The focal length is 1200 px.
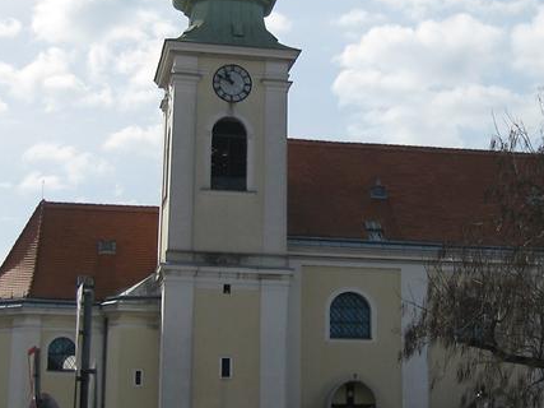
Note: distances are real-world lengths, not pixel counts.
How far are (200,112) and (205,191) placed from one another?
3023mm

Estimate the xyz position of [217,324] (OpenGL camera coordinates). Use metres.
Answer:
(-1.90, -4.21, -42.19)

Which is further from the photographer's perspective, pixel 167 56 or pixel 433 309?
pixel 167 56

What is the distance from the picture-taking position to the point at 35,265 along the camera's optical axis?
47.0 metres

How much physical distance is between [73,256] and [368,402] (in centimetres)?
1315

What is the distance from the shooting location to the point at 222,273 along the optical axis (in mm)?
42592

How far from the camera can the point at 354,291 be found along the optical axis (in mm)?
44853

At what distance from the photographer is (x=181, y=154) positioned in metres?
43.5

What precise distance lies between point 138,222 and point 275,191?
8.64 metres

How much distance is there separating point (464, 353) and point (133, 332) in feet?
57.5

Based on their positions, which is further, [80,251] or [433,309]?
[80,251]

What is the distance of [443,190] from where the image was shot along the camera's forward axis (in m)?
48.9

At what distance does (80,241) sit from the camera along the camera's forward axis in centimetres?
4862

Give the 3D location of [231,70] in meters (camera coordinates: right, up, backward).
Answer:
(-1.51, 4.97, -44.85)

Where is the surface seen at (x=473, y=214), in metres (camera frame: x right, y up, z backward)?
(8.08, -0.44, -47.81)

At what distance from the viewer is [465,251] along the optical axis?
96.0ft

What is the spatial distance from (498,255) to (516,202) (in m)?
1.46

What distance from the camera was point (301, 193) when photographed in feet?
154

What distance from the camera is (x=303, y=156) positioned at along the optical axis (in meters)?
49.0

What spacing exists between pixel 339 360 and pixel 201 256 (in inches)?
253

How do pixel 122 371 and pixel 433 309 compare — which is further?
pixel 122 371
